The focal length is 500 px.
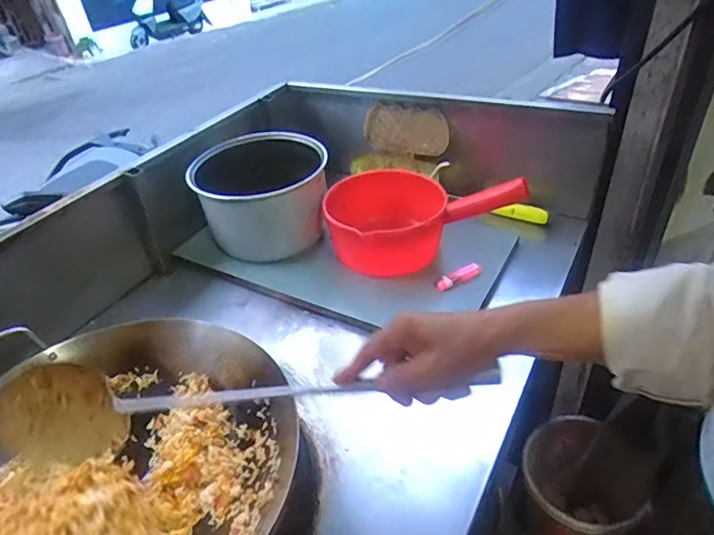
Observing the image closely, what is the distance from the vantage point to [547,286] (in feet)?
2.751

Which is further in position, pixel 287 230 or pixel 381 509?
pixel 287 230

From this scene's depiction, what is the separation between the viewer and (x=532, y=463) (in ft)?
3.969

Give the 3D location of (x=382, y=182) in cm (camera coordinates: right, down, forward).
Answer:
(4.3, -14.1, 82.4)

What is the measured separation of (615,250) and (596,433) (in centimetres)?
43.3

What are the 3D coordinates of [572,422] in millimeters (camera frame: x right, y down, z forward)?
(504, 363, 1160)

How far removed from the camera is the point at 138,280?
83.3 centimetres

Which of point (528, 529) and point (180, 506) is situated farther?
point (528, 529)

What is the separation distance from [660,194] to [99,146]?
187.7 centimetres

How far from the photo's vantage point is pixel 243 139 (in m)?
0.810

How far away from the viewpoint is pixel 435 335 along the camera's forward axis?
386 millimetres

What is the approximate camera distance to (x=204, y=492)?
52.4cm

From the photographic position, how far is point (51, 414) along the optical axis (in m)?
0.489

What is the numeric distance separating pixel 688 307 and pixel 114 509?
1.642ft

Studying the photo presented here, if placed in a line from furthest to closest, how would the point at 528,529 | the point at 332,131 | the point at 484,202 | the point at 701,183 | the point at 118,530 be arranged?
the point at 528,529 → the point at 332,131 → the point at 701,183 → the point at 484,202 → the point at 118,530

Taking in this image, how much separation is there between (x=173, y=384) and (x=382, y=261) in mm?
330

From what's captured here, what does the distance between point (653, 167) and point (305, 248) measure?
24.72 inches

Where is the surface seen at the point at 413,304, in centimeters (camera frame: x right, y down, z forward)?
(8.6, 5.7, 75.1)

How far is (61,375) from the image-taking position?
48.7 centimetres

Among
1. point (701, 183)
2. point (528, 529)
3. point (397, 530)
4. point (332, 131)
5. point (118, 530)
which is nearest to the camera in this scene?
point (118, 530)

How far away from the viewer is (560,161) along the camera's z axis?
0.904 m

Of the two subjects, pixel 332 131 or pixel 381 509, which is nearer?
pixel 381 509

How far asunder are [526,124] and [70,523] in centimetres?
81.6
